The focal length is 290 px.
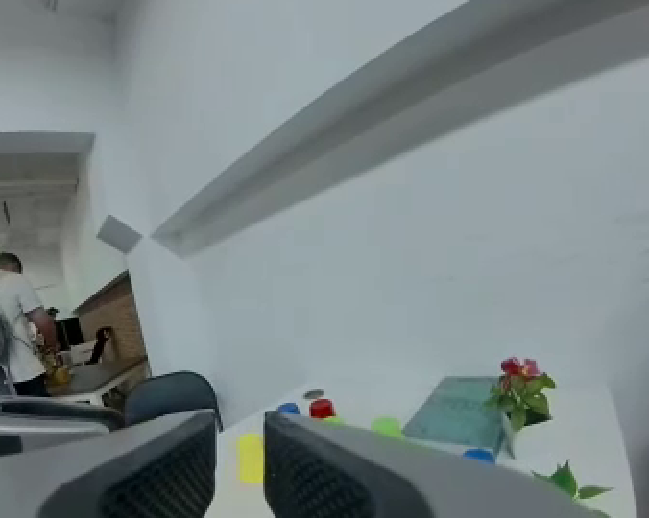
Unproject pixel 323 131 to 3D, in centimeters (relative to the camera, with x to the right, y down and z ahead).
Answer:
(0.8, -35.3, 78.9)

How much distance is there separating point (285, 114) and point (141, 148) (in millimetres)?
967

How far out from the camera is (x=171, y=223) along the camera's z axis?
3.853 ft

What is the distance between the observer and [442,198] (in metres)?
0.65

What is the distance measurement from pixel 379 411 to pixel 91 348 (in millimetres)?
3850

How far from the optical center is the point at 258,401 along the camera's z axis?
1.14 m

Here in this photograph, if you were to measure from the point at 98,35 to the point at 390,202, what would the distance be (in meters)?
2.07

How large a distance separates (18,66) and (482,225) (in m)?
2.13

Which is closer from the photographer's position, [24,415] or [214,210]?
[24,415]

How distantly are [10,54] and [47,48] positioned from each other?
21.8 centimetres

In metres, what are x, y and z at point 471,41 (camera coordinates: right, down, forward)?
(0.333, -0.448, 0.536)

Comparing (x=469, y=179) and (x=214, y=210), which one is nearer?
(x=469, y=179)

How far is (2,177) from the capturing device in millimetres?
1888

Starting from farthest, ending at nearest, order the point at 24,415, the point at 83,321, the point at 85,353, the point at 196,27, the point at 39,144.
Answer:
the point at 83,321, the point at 85,353, the point at 39,144, the point at 196,27, the point at 24,415

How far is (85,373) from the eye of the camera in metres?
1.54

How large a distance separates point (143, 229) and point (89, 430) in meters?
1.40

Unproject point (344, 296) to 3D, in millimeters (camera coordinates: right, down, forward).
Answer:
(59, 105, 837)

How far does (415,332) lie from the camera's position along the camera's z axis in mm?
726

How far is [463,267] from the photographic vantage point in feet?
2.12

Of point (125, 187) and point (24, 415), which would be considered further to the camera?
point (125, 187)

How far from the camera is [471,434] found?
0.45 metres

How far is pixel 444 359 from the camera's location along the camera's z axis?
0.69 m

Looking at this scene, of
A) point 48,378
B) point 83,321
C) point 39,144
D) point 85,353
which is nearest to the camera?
point 39,144
